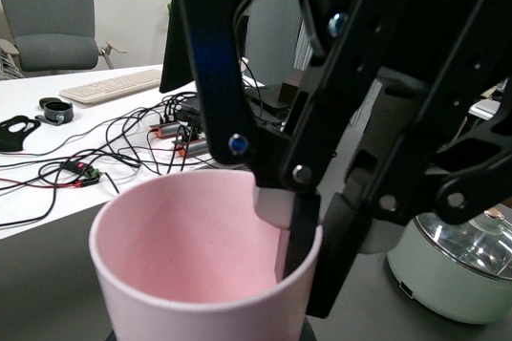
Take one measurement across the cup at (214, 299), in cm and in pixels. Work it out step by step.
Actual size ≈ 5.3 cm
Opposite edges: (105, 299), (307, 299)
Apparent size = 307 − 105 = 202 px
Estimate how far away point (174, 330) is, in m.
0.084
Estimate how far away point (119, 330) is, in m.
0.099
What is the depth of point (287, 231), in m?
0.114
